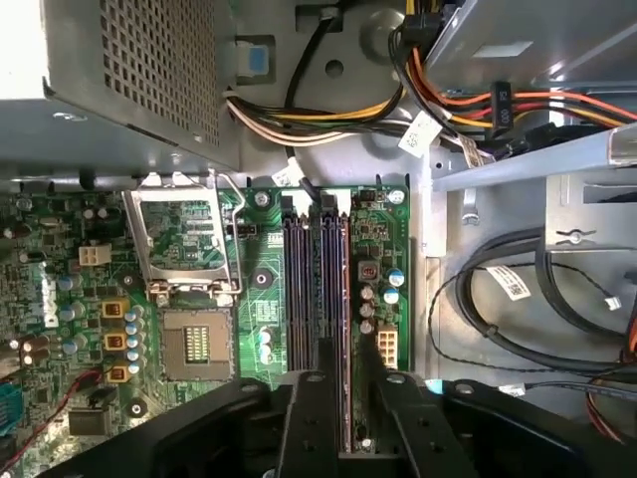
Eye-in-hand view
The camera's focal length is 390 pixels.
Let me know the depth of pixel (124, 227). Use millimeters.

216 mm.

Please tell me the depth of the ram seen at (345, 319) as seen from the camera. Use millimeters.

203 mm.

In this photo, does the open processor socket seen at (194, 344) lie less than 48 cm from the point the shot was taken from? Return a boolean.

True

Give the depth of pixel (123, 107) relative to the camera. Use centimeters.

9.5 cm.

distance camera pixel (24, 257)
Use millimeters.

218 mm.

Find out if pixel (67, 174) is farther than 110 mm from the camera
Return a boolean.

True

